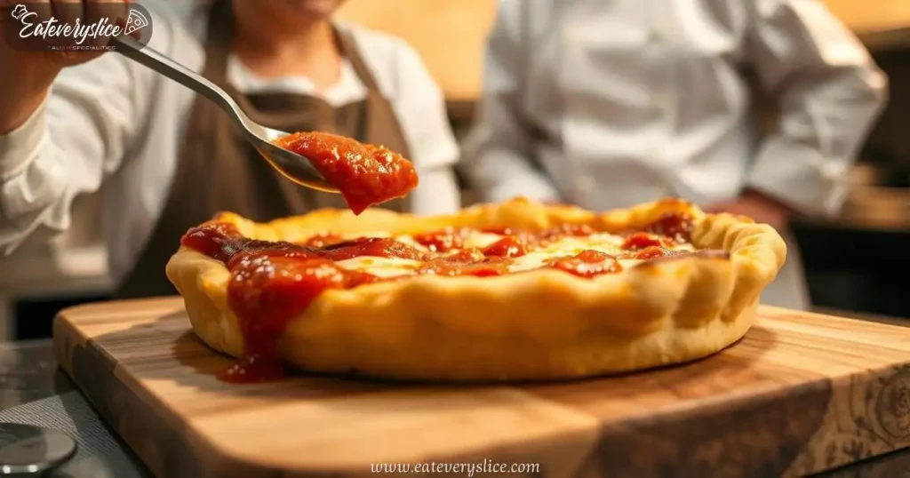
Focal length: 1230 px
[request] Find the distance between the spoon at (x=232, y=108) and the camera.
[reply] I'd say 0.576 meters.
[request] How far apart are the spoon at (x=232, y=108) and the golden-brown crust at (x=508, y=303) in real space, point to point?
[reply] About 0.183 meters.
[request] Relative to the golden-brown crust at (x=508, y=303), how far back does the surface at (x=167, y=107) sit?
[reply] Just about 0.325 meters.
